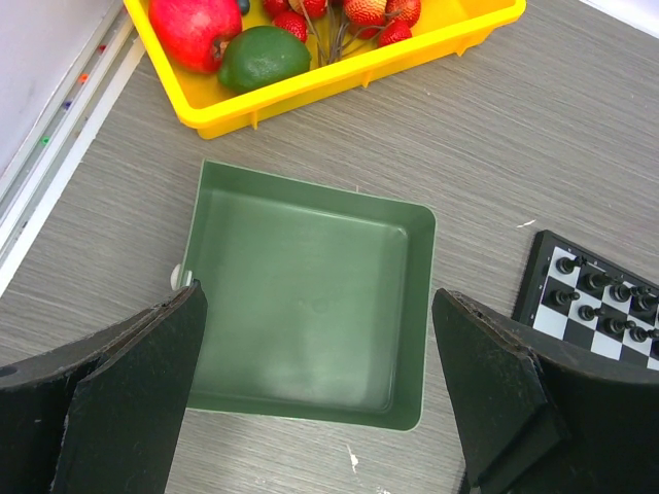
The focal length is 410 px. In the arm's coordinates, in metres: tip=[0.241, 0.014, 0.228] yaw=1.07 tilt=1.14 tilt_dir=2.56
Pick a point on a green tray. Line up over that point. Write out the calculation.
Green tray: pixel (312, 272)
Spot straight below the gripper: (280, 330)
Gap right in the image ≈ 0.028 m
Gap up in the image ≈ 0.053 m
Image right, in the arm's axes = (cos(yaw), sin(yaw)) = (cos(1.07), sin(1.07)) = (0.480, 0.877)
Image up, in the arm's axes = (-sin(yaw), cos(yaw)) = (-0.877, 0.480)
Move = gap right × image right + gap up × image up = 0.028 × (0.480, 0.877) + 0.053 × (-0.877, 0.480) = (-0.033, 0.050) m
Target = tip + move = (0.241, 0.014) + (-0.033, 0.050) = (0.208, 0.064) m
Distance to move = √((-0.033)² + 0.050²) = 0.060 m
Lined up before moving (within 0.02 m)? 0.060 ≥ 0.02, so no
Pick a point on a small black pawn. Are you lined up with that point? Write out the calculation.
Small black pawn: pixel (566, 265)
Spot straight below the gripper: (280, 330)
Gap right in the image ≈ 0.279 m
Gap up in the image ≈ 0.065 m
Image right, in the arm's axes = (cos(yaw), sin(yaw)) = (cos(1.07), sin(1.07)) = (0.480, 0.877)
Image up, in the arm's axes = (-sin(yaw), cos(yaw)) = (-0.877, 0.480)
Move = gap right × image right + gap up × image up = 0.279 × (0.480, 0.877) + 0.065 × (-0.877, 0.480) = (0.077, 0.276) m
Target = tip + move = (0.241, 0.014) + (0.077, 0.276) = (0.318, 0.290) m
Distance to move = √(0.077² + 0.276²) = 0.287 m
Lined up (within 0.02 m)? 0.287 ≥ 0.02, so no
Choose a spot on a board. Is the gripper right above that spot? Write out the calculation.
Board: pixel (539, 311)
Spot straight below the gripper: (280, 330)
Gap right in the image ≈ 0.247 m
Gap up in the image ≈ 0.020 m
Image right, in the arm's axes = (cos(yaw), sin(yaw)) = (cos(1.07), sin(1.07)) = (0.480, 0.877)
Image up, in the arm's axes = (-sin(yaw), cos(yaw)) = (-0.877, 0.480)
Move = gap right × image right + gap up × image up = 0.247 × (0.480, 0.877) + 0.020 × (-0.877, 0.480) = (0.101, 0.226) m
Target = tip + move = (0.241, 0.014) + (0.101, 0.226) = (0.342, 0.240) m
Distance to move = √(0.101² + 0.226²) = 0.248 m
Lined up (within 0.02 m)? 0.248 ≥ 0.02, so no
